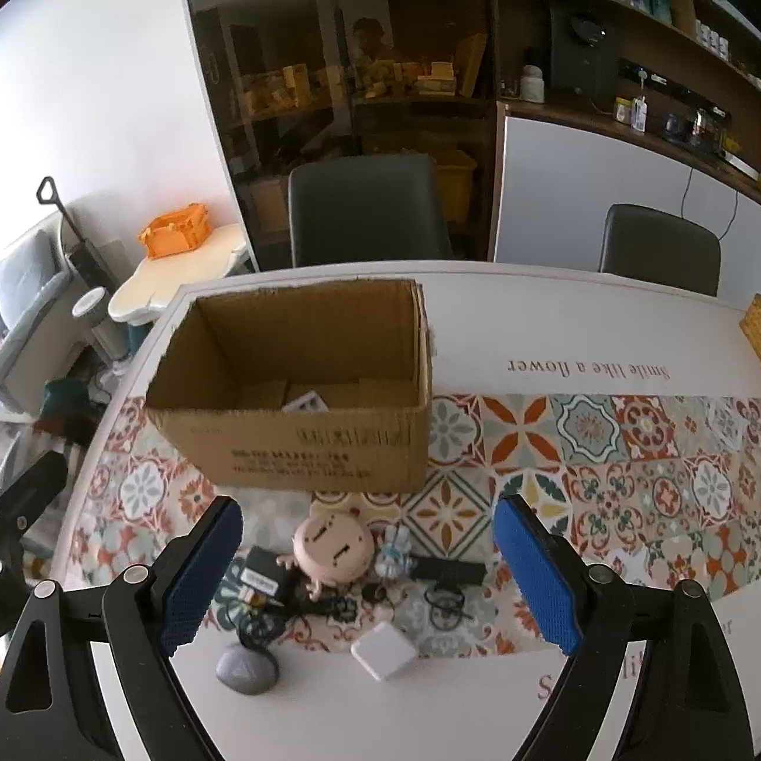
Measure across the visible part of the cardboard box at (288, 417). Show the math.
Real size ≈ 19.7 cm
Endpoints: (288, 287), (288, 489)
Apparent size = 489 - 287 = 202 px
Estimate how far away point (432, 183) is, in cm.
76.6
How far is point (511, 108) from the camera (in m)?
0.644
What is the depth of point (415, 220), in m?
0.816
